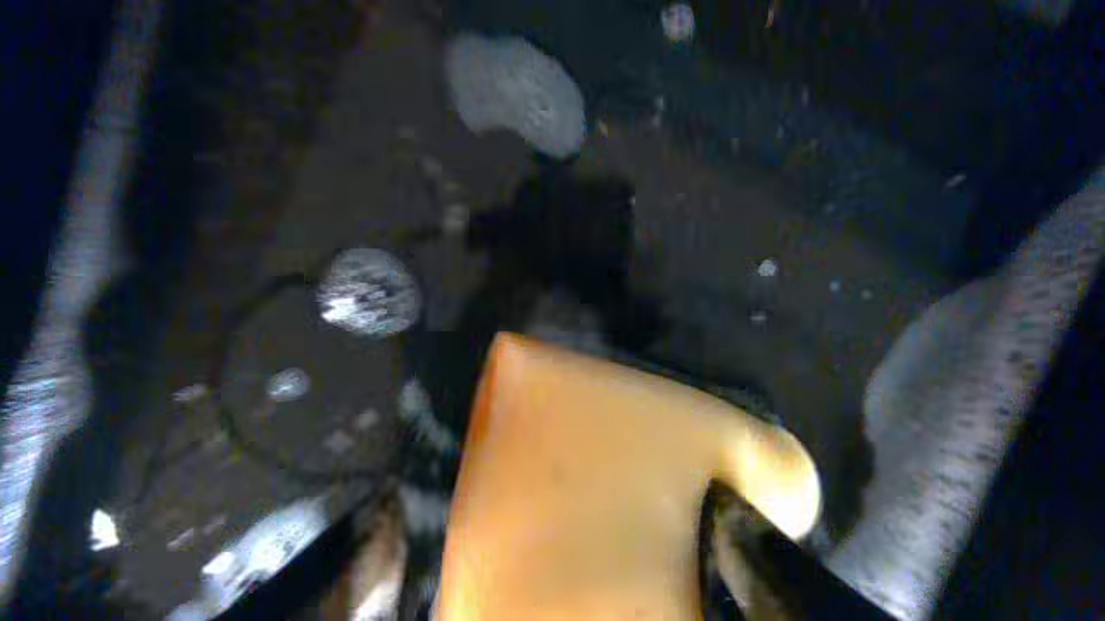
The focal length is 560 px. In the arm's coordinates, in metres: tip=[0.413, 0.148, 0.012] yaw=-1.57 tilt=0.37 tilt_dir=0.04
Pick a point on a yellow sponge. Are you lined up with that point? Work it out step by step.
Yellow sponge: at (594, 439)
Spot straight below the gripper: (549, 509)
Gap right in the image ≈ 0.007 m
Gap up in the image ≈ 0.016 m
Image right, in the arm's axes = (cos(yaw), sin(yaw)) = (cos(-1.57), sin(-1.57)) = (0.001, -1.000)
Image up, in the arm's axes = (-sin(yaw), cos(yaw)) = (1.000, 0.001)
Move = gap right * image right + gap up * image up = 0.007 * (0.001, -1.000) + 0.016 * (1.000, 0.001) = (0.016, -0.007) m
New position = tip + move = (0.413, 0.148) + (0.016, -0.007) = (0.429, 0.141) m
Length of the move = sqrt(0.016^2 + (-0.007)^2) = 0.017 m
Lined up (within 0.02 m)? 0.017 < 0.02, so yes
